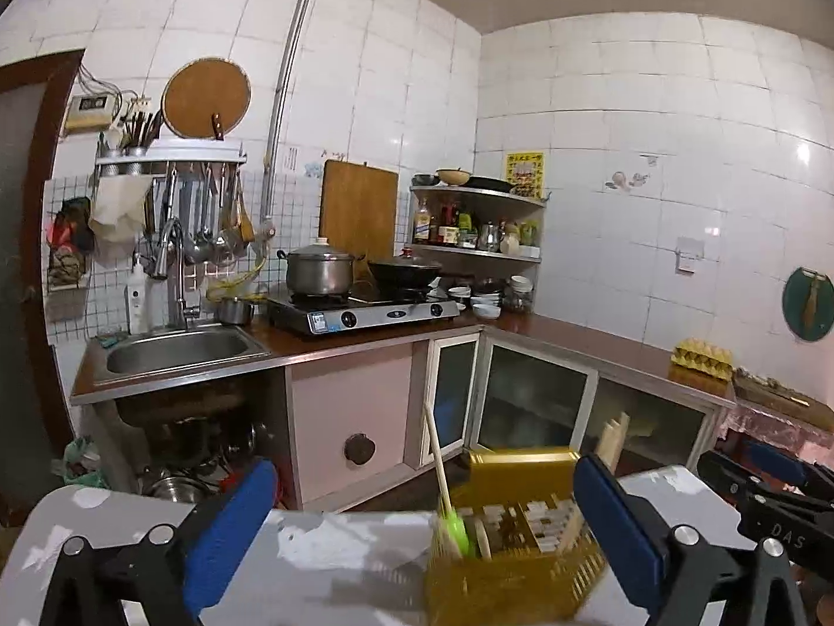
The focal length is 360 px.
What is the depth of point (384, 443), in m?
1.452
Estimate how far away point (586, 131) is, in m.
1.566
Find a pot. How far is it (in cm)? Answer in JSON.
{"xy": [401, 270], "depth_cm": 142.4}
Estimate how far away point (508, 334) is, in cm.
151.2
